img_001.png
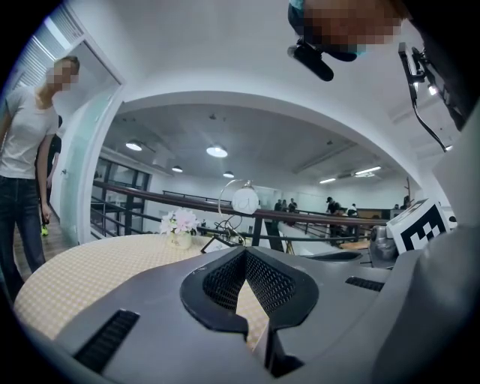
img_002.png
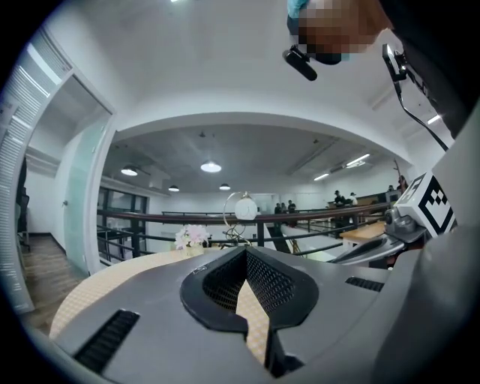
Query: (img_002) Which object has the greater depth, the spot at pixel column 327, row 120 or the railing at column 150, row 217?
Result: The spot at pixel column 327, row 120
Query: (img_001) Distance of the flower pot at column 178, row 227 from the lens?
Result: 44.5 cm
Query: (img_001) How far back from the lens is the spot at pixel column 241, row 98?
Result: 102.5 cm
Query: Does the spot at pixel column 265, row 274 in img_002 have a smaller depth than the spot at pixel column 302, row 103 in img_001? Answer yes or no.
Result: Yes
